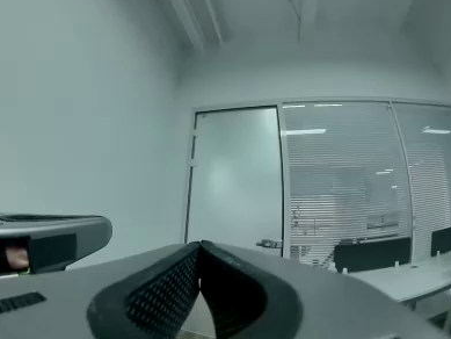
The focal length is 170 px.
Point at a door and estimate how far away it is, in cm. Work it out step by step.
Position in the image: (231, 181)
Edges: (189, 179), (282, 179)
Span in the image = 282 − 189 = 93 px
Real span ≈ 90.4 cm
Depth = focal length × real span ÷ span in the image = 170 × 90.4 ÷ 93 = 165.2 cm
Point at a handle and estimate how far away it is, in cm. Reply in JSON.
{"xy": [268, 243], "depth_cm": 139.8}
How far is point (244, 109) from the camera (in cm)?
182.6
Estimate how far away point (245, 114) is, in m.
1.806
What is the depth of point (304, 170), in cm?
145.8
